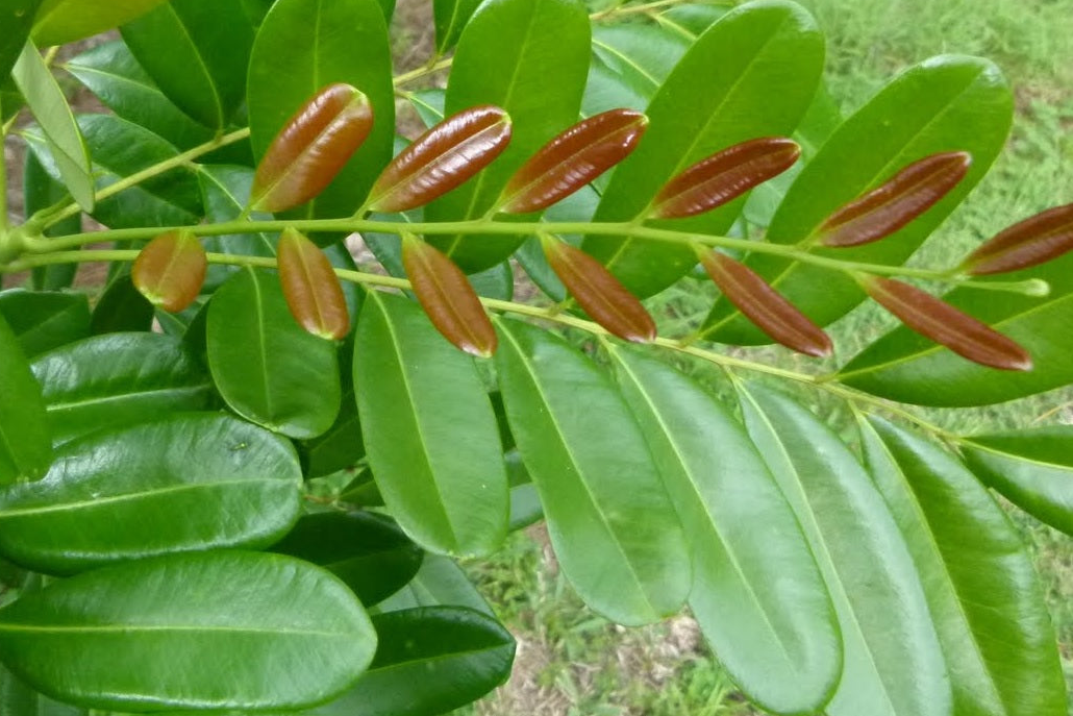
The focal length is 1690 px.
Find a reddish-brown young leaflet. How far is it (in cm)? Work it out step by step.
Location: (946, 324)
Endpoints: (857, 278), (1030, 368)
Size in the image = √((1030 - 857)² + (368 - 278)²) = 195 px
Real size ≈ 3.5 cm
Distance = focal length × real size / size in the image = 1690 × 3.5 / 195 = 30.3 cm
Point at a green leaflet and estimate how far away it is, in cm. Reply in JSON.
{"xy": [148, 496], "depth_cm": 32.2}
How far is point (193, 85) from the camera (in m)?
0.392
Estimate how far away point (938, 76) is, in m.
0.323
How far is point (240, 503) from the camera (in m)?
0.317
